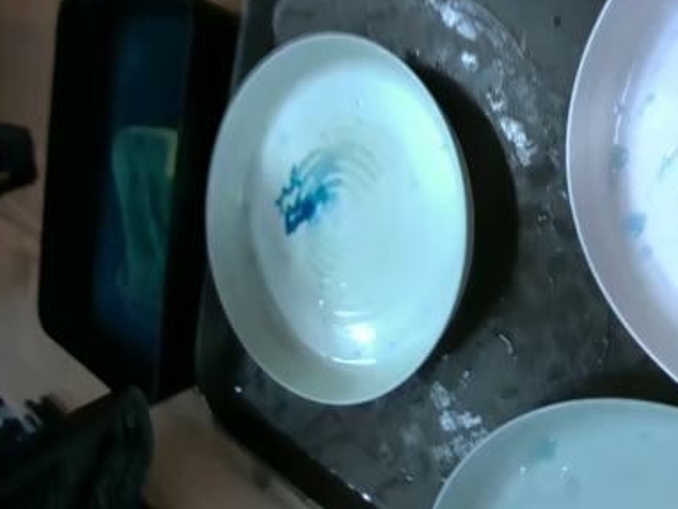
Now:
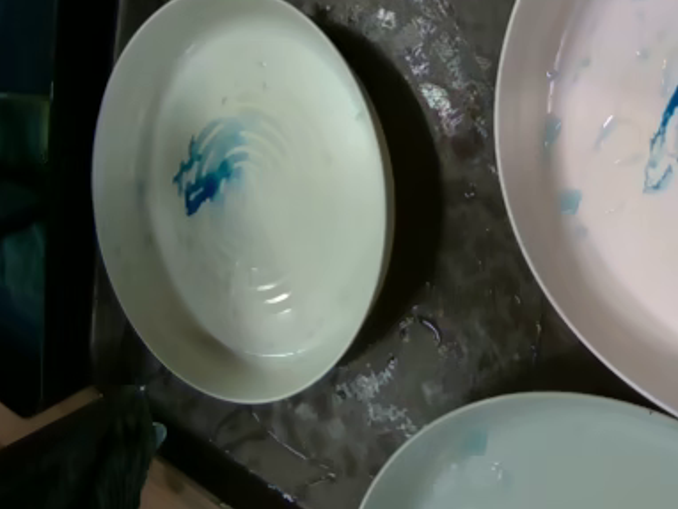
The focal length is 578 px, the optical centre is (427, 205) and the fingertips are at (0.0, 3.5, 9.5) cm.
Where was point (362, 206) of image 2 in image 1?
[444, 227]
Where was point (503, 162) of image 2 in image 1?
[573, 187]
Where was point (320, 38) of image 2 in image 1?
[411, 77]
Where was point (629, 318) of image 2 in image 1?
out of view
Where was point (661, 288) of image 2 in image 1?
out of view
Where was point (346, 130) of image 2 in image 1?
[432, 159]
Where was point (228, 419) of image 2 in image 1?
[315, 422]
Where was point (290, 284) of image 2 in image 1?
[375, 297]
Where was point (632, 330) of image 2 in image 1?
out of view
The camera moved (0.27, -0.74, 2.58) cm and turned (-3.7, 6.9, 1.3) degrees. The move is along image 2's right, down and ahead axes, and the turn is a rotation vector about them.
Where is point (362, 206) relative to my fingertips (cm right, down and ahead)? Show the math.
In image 1: (444, 227)
Lens distortion: small
With the camera's turn undone = (444, 227) rotated by (3.7, -6.9, -1.3) degrees = (374, 190)
Parallax in y = 190 - 206 = -16 px
Pixels from centre = 190 - 205 = -15 px
Depth = (focal length * move down - pixels from centre * move ahead) / parallax = (578 * (-0.74) - (-15) * 2.58) / (-16) = (-427.72 - (-38.7)) / (-16) = -389.02 / (-16) = 24.3 cm
Right of the camera = (x - centre x) * depth / focal length = (362 - 427) * 24.3 / 578 = -2.7 cm
Down from the camera = (y - centre y) * depth / focal length = (206 - 205) * 24.3 / 578 = 0.0 cm
Offset = (right, down, depth) - fingertips = (-2.7, 0.0, 24.3) - (0.0, 3.5, 9.5) = (-2.7, -3.5, 14.8) cm
Between the fingers? no
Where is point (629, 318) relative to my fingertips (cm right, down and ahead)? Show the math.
In image 1: out of view, so can't triangulate
Depth by eye: about 18.5 cm
Right of the camera = (x - centre x) * depth / focal length = (629 - 427) * 18.5 / 578 = 6.5 cm
Down from the camera = (y - centre y) * depth / focal length = (318 - 205) * 18.5 / 578 = 3.6 cm
Offset = (right, down, depth) - fingertips = (6.5, 3.6, 18.5) - (0.0, 3.5, 9.5) = (6.5, 0.1, 9.0) cm
Between the fingers? no
